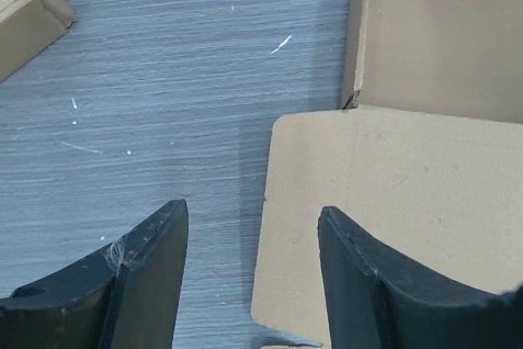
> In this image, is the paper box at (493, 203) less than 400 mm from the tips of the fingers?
Yes
